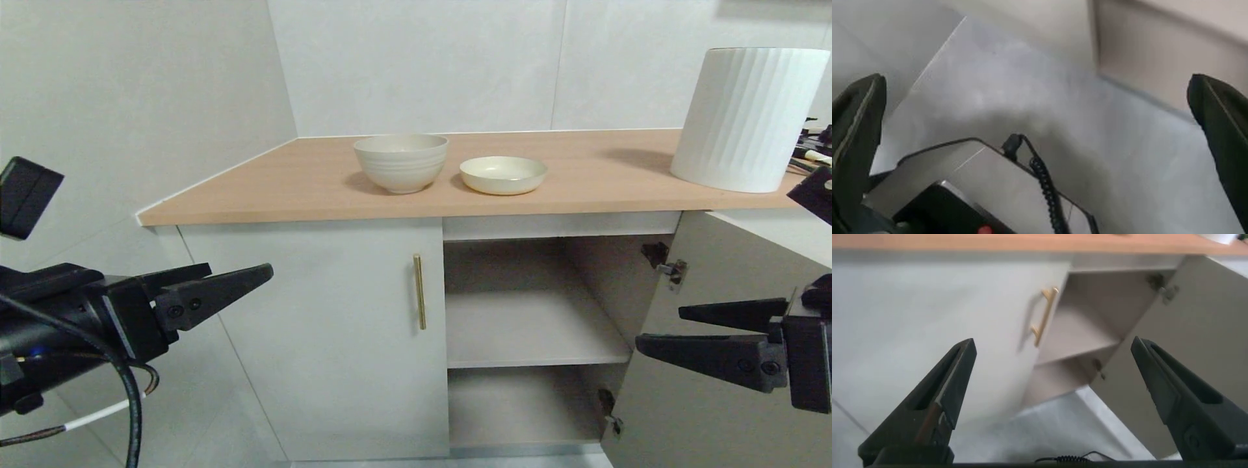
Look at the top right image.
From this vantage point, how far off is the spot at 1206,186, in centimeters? approx. 82.5 cm
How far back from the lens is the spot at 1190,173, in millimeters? approx. 836 mm
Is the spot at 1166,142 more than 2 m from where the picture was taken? no
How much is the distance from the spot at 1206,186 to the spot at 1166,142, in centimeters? approx. 11.0 cm
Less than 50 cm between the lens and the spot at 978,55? no
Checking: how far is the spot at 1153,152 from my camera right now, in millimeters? approx. 865 mm
